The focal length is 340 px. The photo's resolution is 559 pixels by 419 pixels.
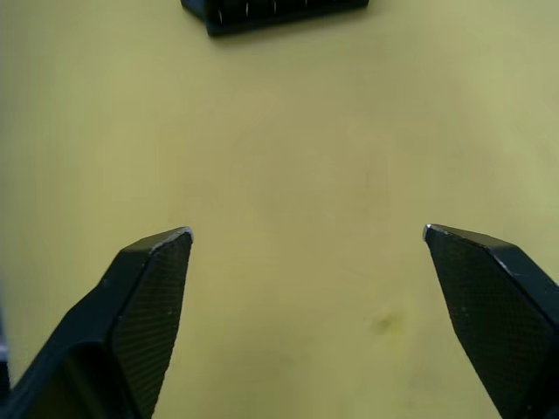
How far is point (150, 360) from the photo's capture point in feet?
0.228

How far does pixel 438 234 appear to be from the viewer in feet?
0.317

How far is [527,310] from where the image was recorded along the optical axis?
0.061 metres

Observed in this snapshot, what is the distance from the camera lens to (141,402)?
0.213ft

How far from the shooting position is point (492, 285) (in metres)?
0.071

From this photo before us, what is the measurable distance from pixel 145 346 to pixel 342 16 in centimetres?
20.1

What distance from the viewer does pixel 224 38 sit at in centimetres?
19.3

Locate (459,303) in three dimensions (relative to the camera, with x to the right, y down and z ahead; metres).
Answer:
(0.045, 0.024, 0.085)

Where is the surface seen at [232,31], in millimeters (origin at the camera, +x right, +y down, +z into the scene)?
(-26, -96, 188)

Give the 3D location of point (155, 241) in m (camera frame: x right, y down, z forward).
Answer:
(-0.030, 0.009, 0.082)

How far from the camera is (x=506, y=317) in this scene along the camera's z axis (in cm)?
6.7

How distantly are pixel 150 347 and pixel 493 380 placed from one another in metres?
0.073

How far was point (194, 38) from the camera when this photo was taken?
7.60 inches

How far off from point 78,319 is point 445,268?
0.087 meters

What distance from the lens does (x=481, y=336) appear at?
75 mm

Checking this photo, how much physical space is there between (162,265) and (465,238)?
0.237 feet
